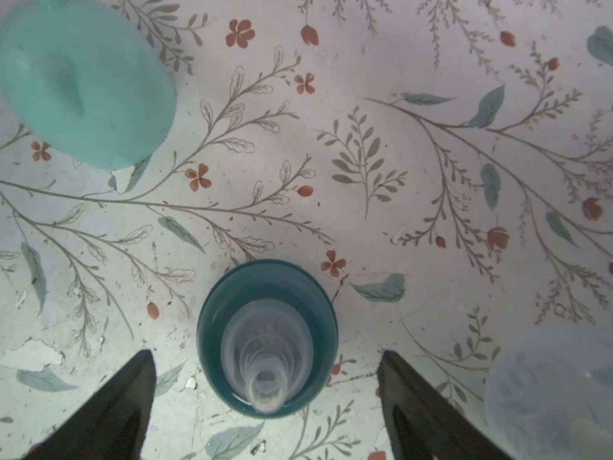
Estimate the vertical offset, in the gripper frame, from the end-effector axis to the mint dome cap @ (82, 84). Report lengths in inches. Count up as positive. +3.3
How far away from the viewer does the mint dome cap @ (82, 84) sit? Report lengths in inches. 4.0
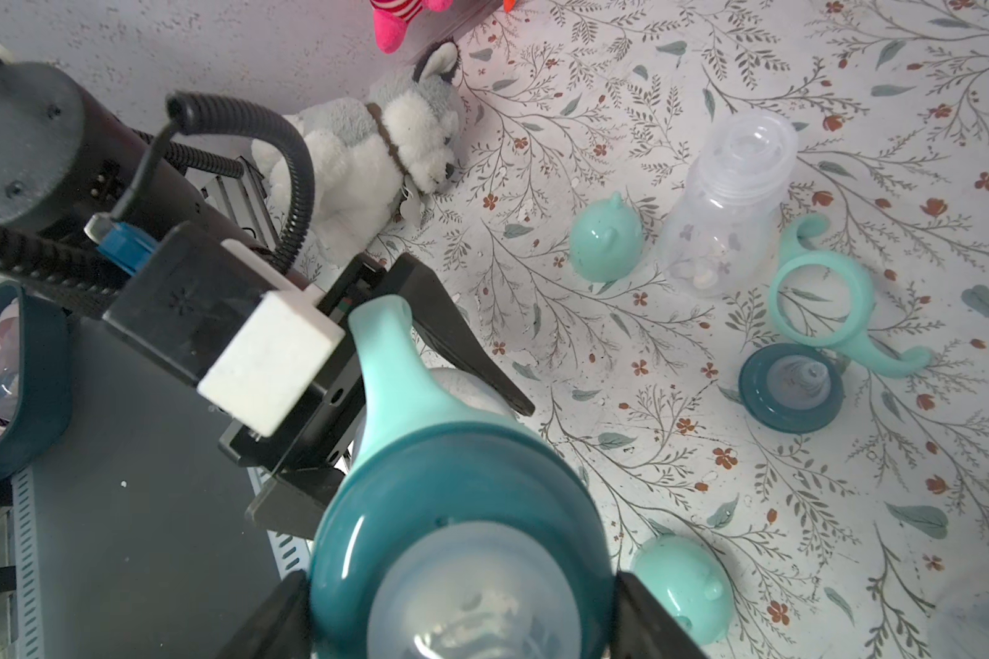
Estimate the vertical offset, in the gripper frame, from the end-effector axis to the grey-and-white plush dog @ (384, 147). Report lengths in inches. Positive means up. +3.3
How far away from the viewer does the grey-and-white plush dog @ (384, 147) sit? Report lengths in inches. 17.1
